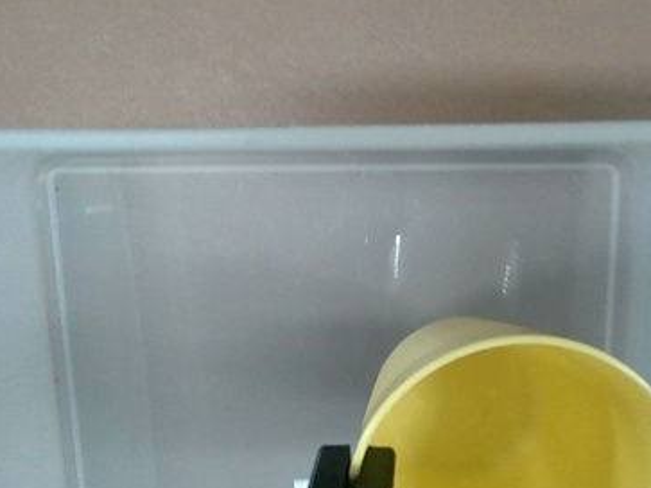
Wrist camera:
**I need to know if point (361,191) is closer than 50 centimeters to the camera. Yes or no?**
yes

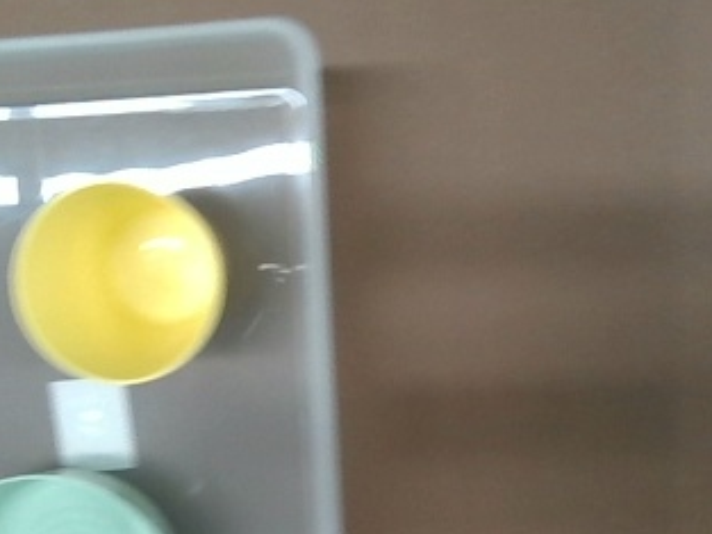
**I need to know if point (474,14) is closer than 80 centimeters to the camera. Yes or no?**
yes

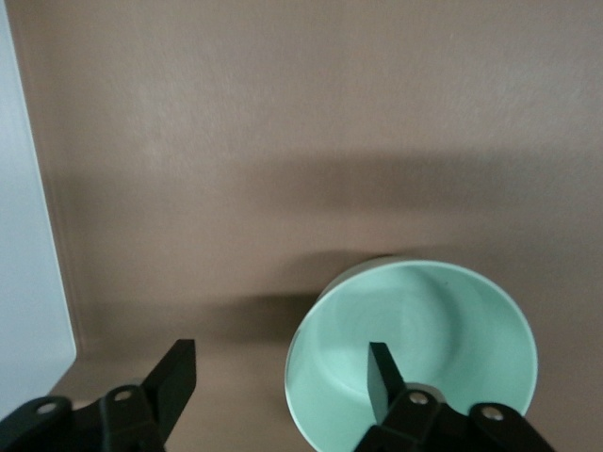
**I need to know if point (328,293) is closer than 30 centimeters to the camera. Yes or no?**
yes

